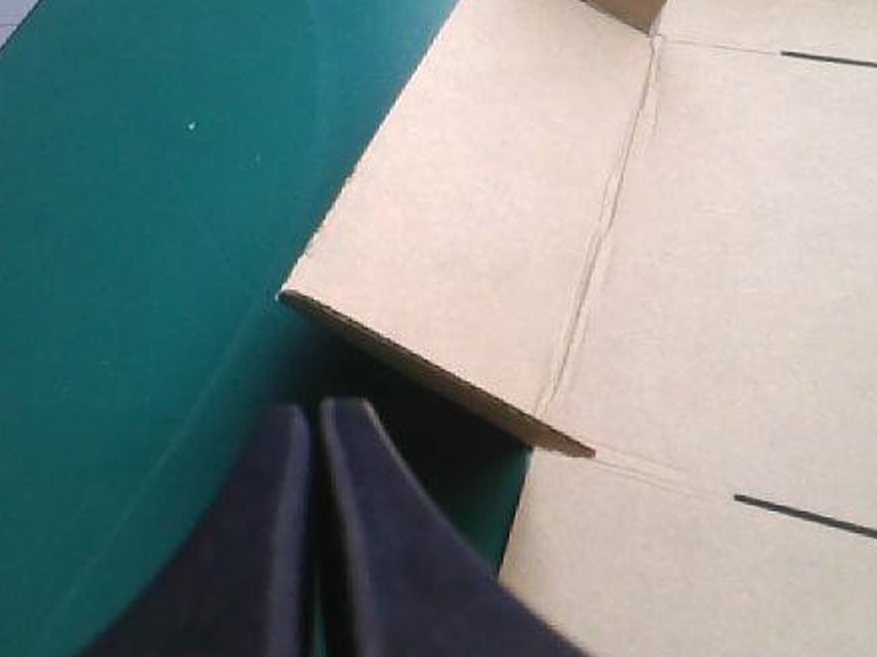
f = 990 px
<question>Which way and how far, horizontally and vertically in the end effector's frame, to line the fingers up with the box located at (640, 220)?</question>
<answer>Shift 140 millimetres to the right and 75 millimetres down.</answer>
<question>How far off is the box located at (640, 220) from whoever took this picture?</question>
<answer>Roughly 409 millimetres.</answer>
